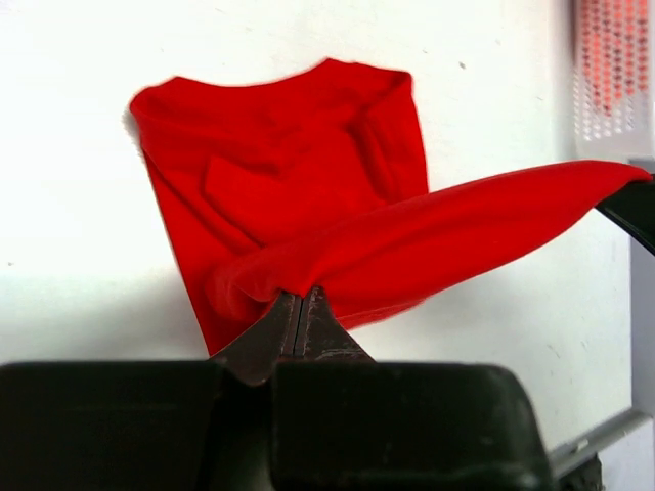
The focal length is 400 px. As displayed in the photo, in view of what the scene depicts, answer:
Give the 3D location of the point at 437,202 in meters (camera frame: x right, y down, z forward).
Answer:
(0.051, -0.021, 0.175)

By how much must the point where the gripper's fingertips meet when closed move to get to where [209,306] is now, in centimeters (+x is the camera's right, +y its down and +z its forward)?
(-7.4, 2.4, 13.8)

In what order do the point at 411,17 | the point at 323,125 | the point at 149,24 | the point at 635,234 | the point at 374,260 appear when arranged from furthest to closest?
the point at 411,17
the point at 323,125
the point at 149,24
the point at 635,234
the point at 374,260

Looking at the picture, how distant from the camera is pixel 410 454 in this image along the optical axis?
0.030 meters

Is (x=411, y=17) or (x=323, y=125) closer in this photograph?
(x=323, y=125)

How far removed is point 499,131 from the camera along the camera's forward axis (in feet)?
1.527

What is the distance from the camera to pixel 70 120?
25.0 centimetres

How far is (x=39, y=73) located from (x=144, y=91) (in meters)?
0.059

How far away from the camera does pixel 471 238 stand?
0.178 metres

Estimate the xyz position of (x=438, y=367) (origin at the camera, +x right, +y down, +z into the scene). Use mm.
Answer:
(10, 10, 34)

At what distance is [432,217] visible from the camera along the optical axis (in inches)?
6.66

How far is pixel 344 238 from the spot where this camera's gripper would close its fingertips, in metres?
0.028

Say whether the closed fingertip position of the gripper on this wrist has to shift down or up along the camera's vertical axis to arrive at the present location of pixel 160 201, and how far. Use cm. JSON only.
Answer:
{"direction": "up", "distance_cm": 5.0}

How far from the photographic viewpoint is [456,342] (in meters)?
0.434

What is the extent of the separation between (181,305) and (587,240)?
56.5cm

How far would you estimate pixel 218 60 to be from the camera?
0.974 ft

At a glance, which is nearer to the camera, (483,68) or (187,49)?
(187,49)

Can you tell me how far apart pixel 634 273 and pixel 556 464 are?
0.341 meters

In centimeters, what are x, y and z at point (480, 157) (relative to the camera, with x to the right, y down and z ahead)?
(18.0, -10.4, 44.9)

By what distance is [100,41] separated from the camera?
0.258m

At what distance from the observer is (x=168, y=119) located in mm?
274

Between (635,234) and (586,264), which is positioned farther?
(586,264)

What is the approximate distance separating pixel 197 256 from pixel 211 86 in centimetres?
12.5

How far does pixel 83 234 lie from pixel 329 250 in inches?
7.28

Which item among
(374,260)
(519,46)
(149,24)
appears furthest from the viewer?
(519,46)

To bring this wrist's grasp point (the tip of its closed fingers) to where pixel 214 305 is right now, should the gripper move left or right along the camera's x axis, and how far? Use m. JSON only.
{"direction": "left", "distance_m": 0.069}

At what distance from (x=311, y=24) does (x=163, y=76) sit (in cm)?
13.7
